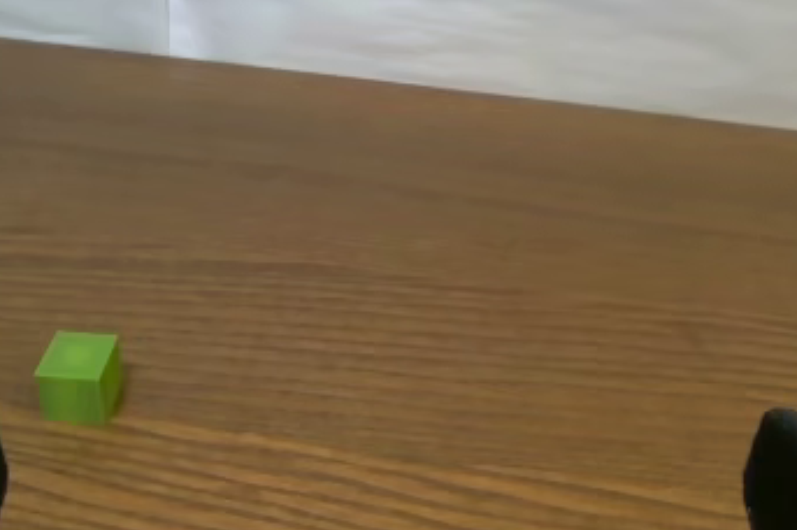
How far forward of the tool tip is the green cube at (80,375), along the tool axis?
Looks like 0.16 metres.
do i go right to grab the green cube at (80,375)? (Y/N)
N
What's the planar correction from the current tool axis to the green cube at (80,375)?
Go 0.12 metres left and 0.13 metres down.
